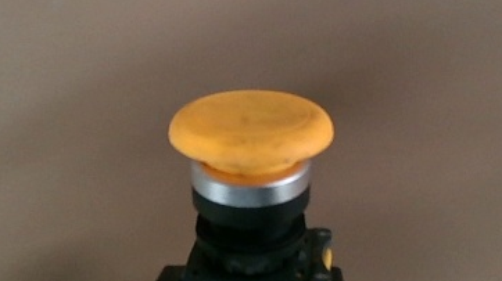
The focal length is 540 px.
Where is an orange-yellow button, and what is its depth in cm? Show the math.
Location: (247, 133)
Edge pixels: (169, 132), (333, 132)
Apparent size = 333 - 169 = 164 px
Physical size: about 4.1 cm
Distance from the camera = focal length * physical size / apparent size = 540 * 4.1 / 164 = 13.5 cm
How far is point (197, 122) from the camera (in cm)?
13.3
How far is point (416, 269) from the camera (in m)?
0.49
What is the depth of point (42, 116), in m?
0.47
